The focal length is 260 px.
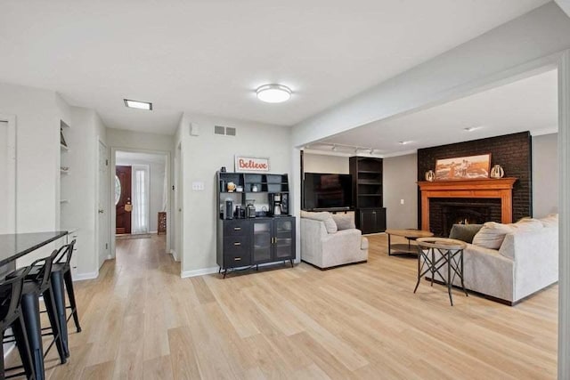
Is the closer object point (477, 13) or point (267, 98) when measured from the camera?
point (477, 13)

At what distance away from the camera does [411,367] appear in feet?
6.15

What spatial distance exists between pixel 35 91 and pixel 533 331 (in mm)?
5738

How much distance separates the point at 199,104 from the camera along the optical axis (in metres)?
3.57

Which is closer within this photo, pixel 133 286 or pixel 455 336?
pixel 455 336

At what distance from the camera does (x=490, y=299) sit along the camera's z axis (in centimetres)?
303

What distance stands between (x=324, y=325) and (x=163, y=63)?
293 cm

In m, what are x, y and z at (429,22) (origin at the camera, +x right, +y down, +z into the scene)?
(1.06, -1.23, 1.88)

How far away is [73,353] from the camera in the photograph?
204cm

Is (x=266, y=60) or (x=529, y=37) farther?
(x=266, y=60)

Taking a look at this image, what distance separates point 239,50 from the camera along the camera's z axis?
7.32 feet

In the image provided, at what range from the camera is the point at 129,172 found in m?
8.47

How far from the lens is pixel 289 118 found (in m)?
4.29

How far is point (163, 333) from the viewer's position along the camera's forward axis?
7.66 feet

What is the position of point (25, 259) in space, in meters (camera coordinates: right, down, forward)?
(-2.97, 0.79, 2.94)

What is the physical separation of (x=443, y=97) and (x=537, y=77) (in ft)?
4.76

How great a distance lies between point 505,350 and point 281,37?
308 centimetres

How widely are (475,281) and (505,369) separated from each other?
1.57m

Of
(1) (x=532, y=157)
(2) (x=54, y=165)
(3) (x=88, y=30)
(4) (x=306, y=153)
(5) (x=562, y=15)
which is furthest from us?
(4) (x=306, y=153)

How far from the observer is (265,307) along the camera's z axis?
286cm

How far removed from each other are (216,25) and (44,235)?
7.16ft

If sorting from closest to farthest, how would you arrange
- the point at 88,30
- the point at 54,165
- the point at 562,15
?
the point at 562,15
the point at 88,30
the point at 54,165

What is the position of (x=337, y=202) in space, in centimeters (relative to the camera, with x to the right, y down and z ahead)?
(151, 36, 745)
